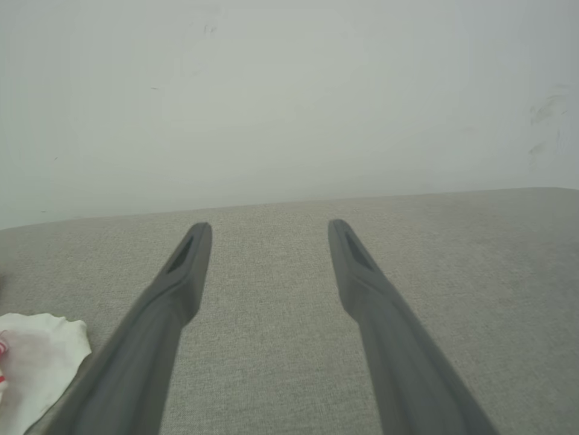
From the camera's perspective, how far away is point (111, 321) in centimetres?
25.4

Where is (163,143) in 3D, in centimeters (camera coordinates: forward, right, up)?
(56.2, -24.6, 14.4)

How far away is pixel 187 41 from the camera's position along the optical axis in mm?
489

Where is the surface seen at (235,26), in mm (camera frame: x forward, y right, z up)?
(492, -94, 330)

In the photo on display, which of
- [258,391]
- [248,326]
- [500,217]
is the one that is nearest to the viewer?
[258,391]

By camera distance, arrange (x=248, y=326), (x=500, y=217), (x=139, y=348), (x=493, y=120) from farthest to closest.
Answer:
1. (x=493, y=120)
2. (x=500, y=217)
3. (x=248, y=326)
4. (x=139, y=348)

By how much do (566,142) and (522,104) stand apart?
0.628ft

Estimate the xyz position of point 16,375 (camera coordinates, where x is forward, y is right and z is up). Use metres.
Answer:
(0.210, -0.206, -0.119)

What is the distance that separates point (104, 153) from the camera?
0.552 m

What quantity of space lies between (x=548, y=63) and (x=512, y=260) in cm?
57.1

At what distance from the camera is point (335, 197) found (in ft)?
2.219

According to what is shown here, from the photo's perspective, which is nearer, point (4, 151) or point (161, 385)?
point (161, 385)

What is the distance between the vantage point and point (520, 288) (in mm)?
292

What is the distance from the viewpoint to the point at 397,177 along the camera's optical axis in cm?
68.4

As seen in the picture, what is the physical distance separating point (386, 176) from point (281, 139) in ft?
0.846

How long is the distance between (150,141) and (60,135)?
6.38 inches

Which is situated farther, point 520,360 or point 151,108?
point 151,108

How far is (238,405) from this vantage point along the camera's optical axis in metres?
0.198

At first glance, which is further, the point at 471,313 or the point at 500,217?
the point at 500,217

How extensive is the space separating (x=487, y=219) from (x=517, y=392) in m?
0.267

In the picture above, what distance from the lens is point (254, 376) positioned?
0.216 m

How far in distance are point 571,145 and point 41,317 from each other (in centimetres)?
107.2

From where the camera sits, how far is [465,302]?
277 mm
